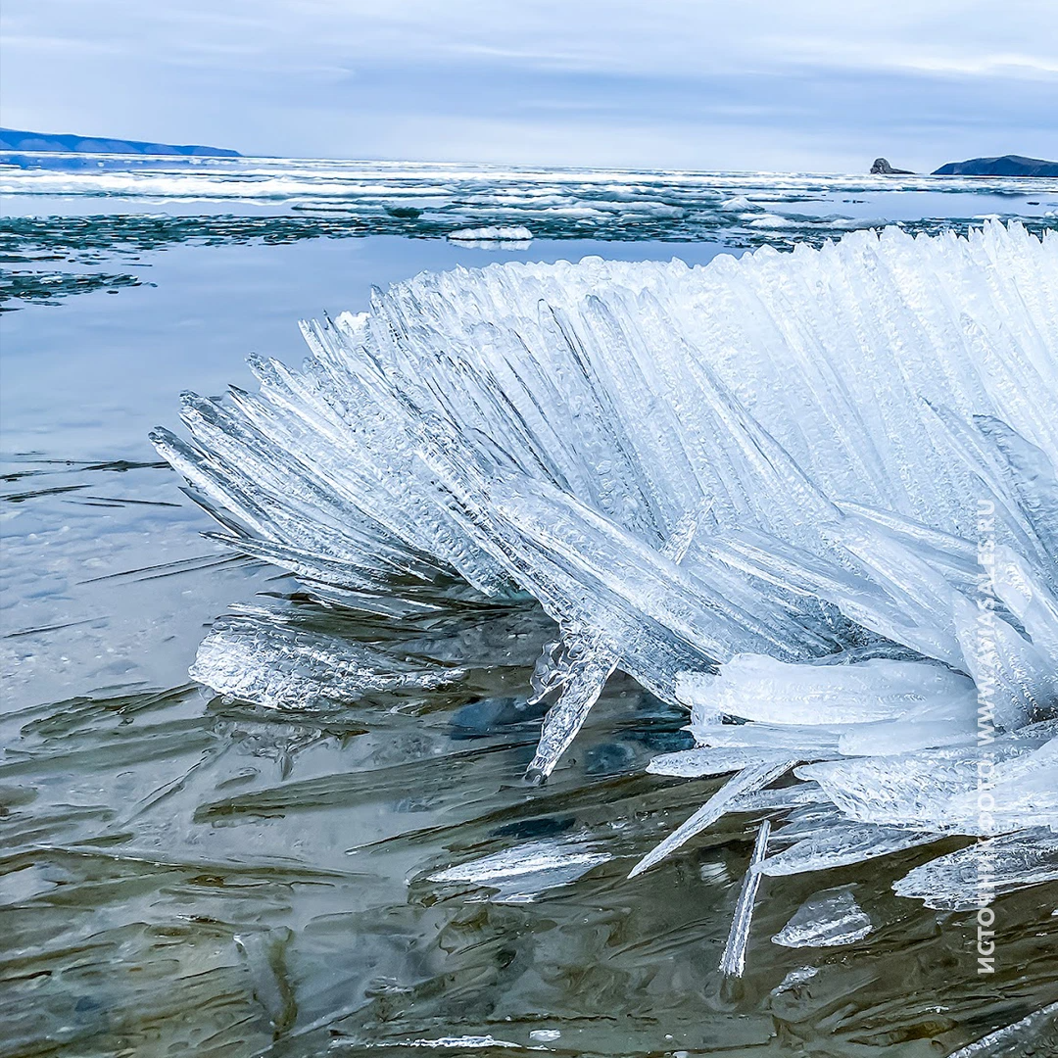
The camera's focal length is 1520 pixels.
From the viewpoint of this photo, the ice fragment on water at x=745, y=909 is 131 cm away.
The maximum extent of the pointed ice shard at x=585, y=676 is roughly 33 cm.
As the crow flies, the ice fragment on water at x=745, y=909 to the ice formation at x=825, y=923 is 7 cm.
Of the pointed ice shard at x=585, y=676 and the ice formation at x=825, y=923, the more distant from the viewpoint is the pointed ice shard.
